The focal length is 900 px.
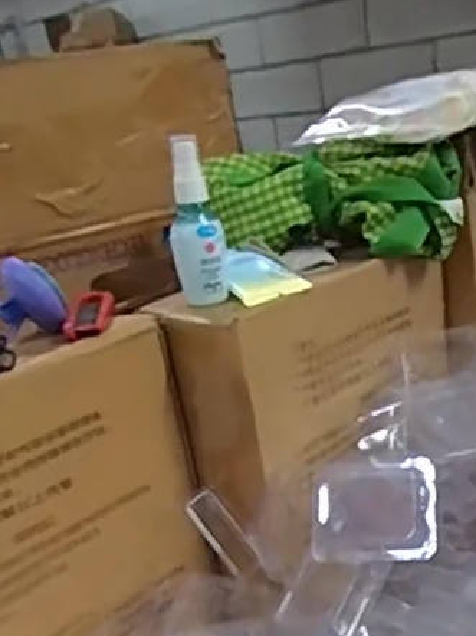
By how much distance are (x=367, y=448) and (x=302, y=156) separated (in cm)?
26.0

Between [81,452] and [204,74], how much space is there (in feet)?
1.510

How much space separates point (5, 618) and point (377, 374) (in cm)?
36.1

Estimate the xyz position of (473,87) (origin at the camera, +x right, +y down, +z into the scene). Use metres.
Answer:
(0.197, -0.190, 0.761)

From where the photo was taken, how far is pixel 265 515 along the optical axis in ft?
2.179

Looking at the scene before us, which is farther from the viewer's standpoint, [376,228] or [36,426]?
[376,228]

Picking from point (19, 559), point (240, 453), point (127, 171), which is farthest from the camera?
point (127, 171)

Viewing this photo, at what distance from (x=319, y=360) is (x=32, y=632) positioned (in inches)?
11.66

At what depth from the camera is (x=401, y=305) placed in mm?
797

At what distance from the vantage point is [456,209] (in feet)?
2.524

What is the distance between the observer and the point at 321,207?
0.792m

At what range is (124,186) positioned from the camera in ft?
3.036

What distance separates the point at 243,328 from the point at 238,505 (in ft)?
0.465

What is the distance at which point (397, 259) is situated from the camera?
0.787m

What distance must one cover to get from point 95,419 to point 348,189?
29.4cm

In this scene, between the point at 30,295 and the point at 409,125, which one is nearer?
the point at 30,295

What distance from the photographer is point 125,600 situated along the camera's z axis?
657mm

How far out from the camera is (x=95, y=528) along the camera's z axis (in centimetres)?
63.5

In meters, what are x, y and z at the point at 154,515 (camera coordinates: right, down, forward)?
(-0.063, 0.148, 0.667)

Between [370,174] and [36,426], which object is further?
[370,174]

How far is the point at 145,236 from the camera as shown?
36.18 inches

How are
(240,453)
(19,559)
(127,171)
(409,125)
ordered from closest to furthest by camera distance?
(19,559)
(240,453)
(409,125)
(127,171)

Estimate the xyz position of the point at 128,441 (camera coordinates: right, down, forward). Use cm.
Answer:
(-7.9, 9.0, 65.5)
